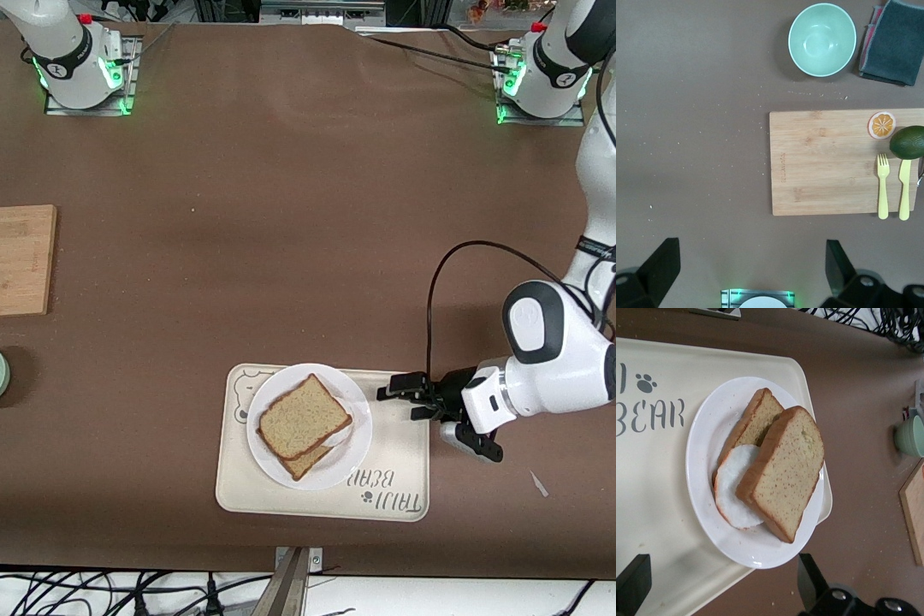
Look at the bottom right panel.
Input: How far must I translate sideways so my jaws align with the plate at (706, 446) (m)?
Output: 0.026 to the left
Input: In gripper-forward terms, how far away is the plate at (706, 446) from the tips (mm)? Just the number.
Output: 105
